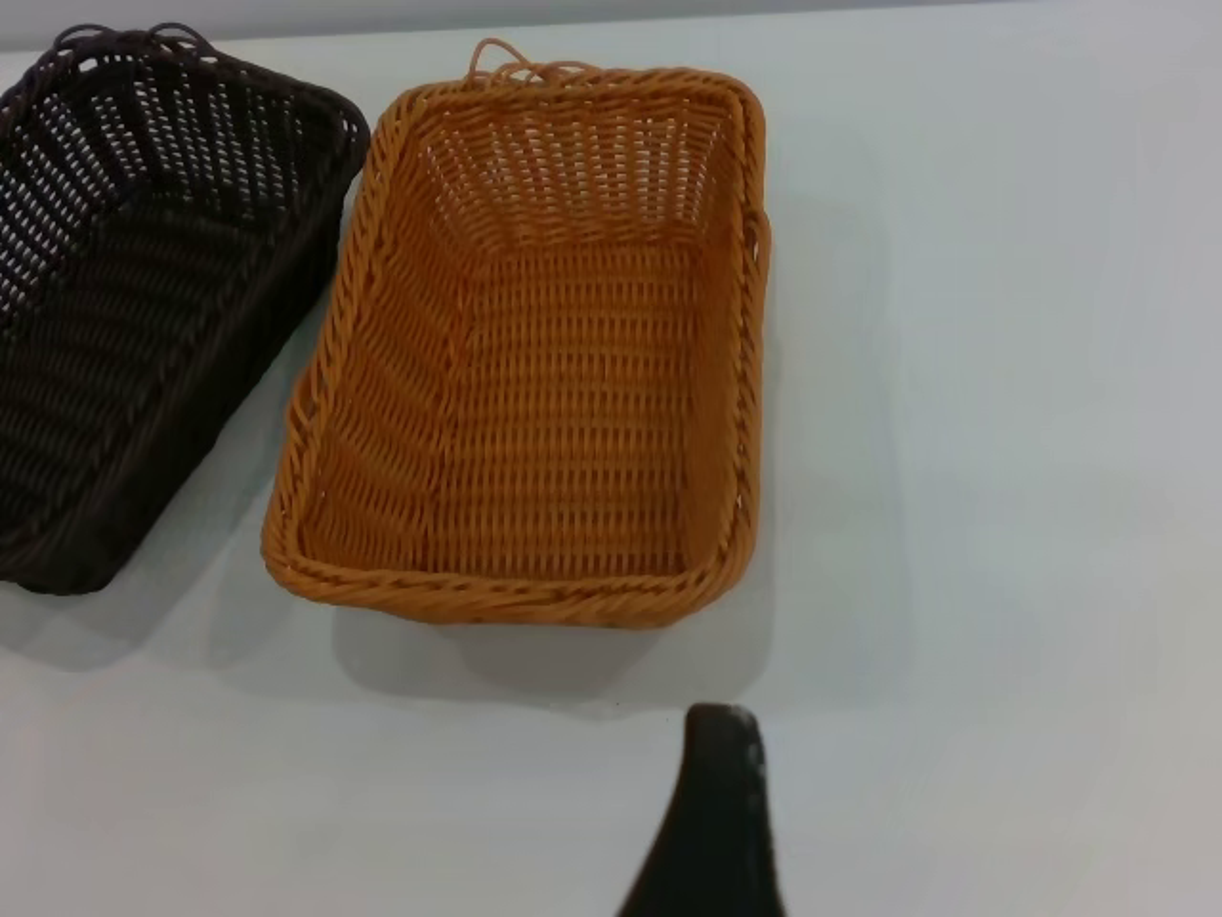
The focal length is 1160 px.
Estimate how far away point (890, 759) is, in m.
0.477
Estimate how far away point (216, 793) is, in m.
0.501
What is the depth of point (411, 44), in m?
0.782
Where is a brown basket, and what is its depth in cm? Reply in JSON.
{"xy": [537, 362], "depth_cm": 60.5}
